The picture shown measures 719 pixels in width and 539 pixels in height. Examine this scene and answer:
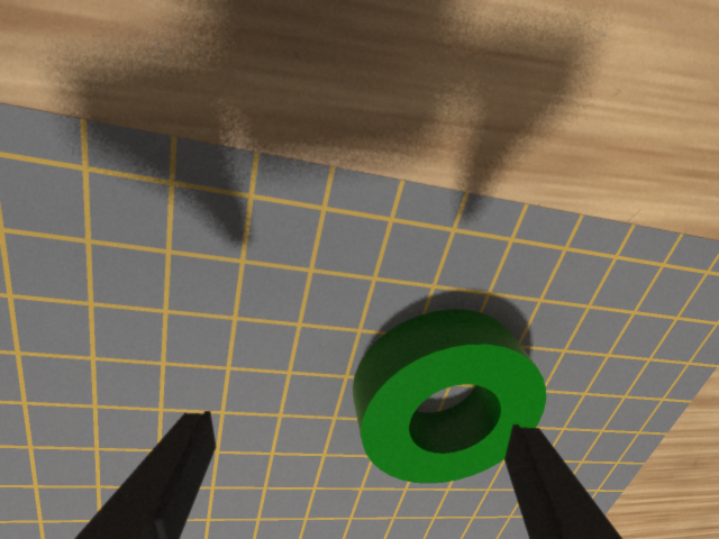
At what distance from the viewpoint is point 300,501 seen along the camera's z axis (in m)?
0.19

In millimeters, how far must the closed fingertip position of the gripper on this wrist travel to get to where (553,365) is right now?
111

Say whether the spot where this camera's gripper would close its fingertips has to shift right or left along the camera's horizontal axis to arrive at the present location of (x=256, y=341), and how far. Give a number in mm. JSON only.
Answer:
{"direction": "left", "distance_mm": 33}

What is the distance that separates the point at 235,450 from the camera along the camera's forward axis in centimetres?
16.6

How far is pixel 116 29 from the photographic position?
98mm

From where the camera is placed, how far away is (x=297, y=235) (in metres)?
0.13

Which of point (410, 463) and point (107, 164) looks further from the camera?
point (410, 463)

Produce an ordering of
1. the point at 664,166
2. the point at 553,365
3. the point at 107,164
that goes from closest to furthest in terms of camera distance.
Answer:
the point at 107,164
the point at 664,166
the point at 553,365

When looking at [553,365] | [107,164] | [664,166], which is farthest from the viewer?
[553,365]

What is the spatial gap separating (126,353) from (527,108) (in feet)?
0.45

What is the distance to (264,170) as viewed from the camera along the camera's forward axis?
0.12 metres

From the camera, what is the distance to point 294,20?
10.3 centimetres

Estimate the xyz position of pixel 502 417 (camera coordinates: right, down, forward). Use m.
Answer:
(0.049, 0.050, 0.152)

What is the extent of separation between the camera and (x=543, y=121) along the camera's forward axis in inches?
4.88

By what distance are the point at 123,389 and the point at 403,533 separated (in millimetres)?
146

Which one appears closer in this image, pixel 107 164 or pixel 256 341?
pixel 107 164

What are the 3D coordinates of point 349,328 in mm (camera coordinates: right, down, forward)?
(-3, 20, 147)

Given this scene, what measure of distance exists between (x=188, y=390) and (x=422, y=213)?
0.10 meters

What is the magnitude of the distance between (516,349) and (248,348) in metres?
0.09

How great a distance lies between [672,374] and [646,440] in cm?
4.1

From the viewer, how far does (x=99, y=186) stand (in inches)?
4.46

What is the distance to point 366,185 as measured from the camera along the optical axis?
125 millimetres

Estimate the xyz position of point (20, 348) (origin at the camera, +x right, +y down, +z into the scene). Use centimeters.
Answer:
(-10.0, 2.3, 13.2)

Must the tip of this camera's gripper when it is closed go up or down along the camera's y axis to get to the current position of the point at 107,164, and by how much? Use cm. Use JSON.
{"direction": "up", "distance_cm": 6.0}

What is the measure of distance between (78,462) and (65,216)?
94mm

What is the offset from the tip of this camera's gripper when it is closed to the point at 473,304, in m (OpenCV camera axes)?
(0.038, -0.021, 0.061)
